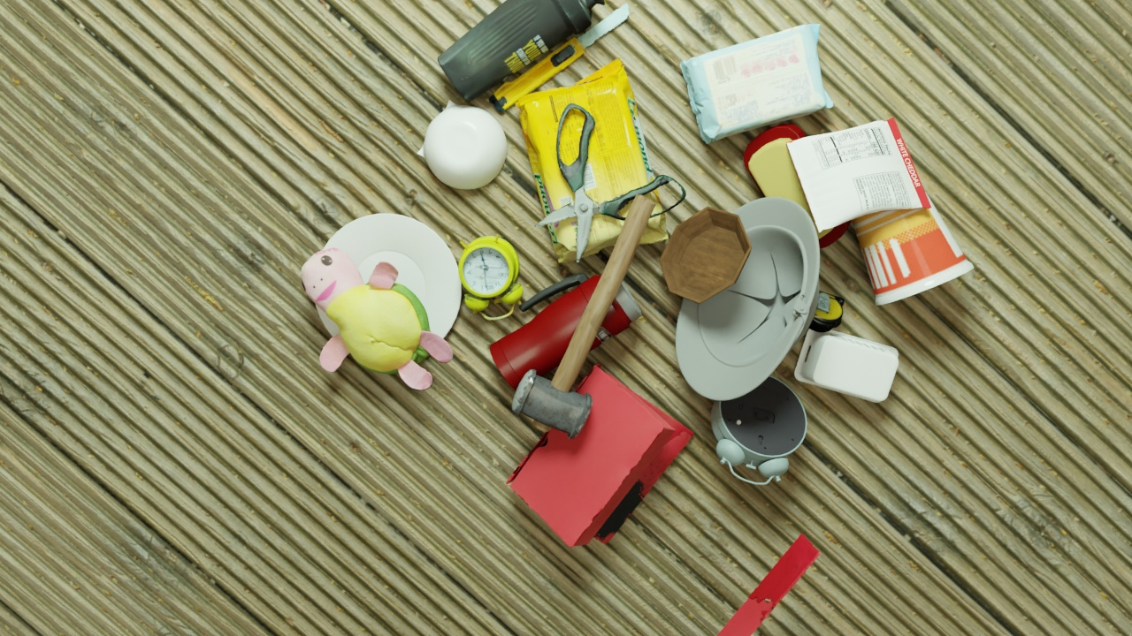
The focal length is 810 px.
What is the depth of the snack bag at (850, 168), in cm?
100.6
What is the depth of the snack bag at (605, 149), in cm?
108.1
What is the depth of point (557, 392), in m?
1.00
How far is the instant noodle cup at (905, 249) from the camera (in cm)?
105.4
